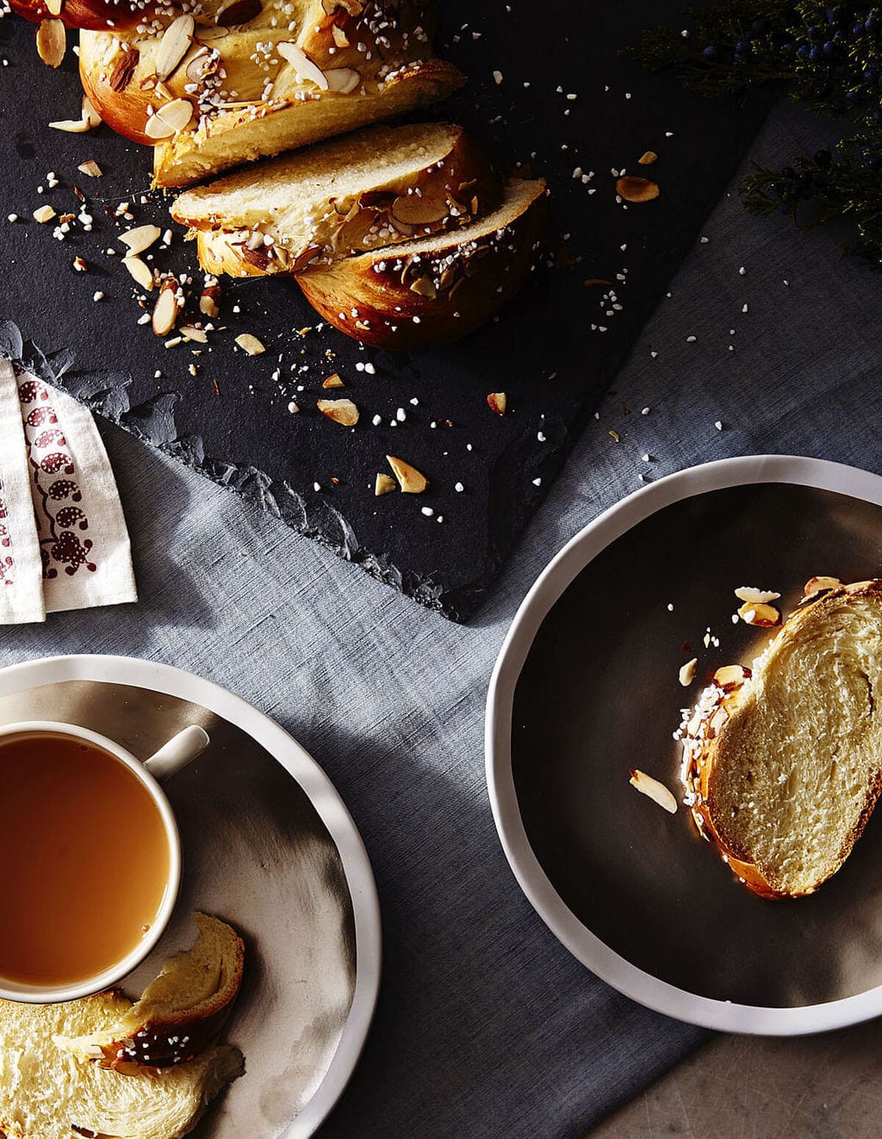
Work out how long the sliced bread slice at (340, 198) is.
1. 22.8cm
2. 11.0cm
Answer: 2. 11.0cm
What's the distance to the sliced bread slice at (340, 198) from the camera position?
1. 147.7cm
2. 83.6cm
3. 260.9cm
4. 47.4cm
Answer: 4. 47.4cm
